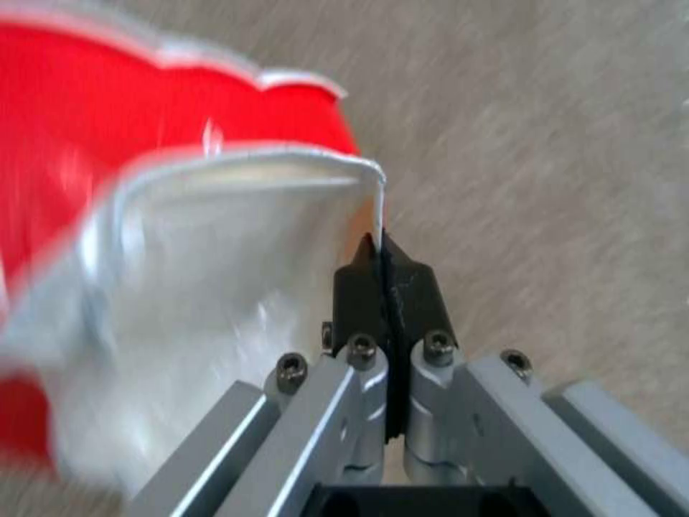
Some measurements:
Query: How big is the depth gap between point 272,38 and point 158,153 in mm?
Result: 45 mm
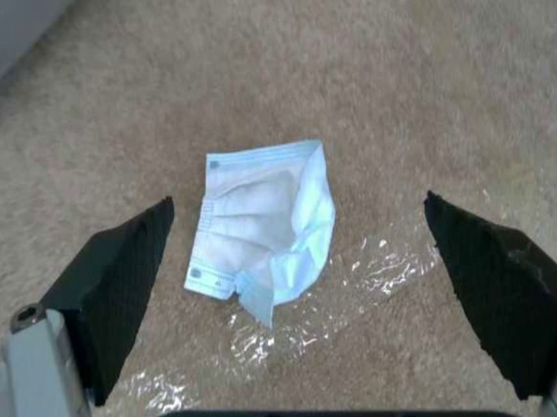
Query: How big is the depth gap between point 539,190 and the pale blue-white packet at 267,225 in mm?
Result: 96 mm
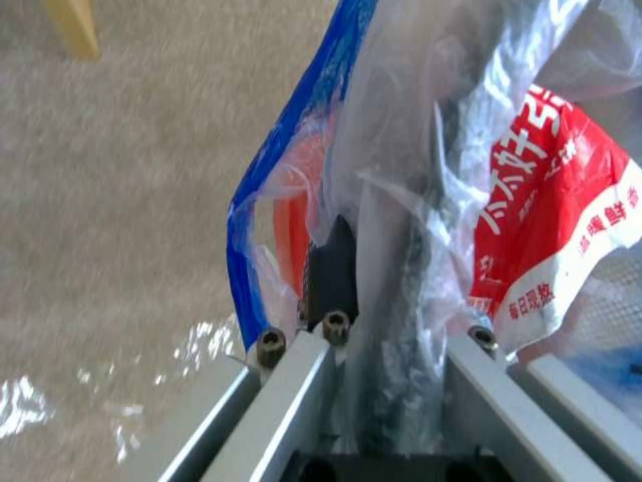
Query: How big is the depth gap between point 211,71 and point 579,233 in mm?
Result: 346 mm
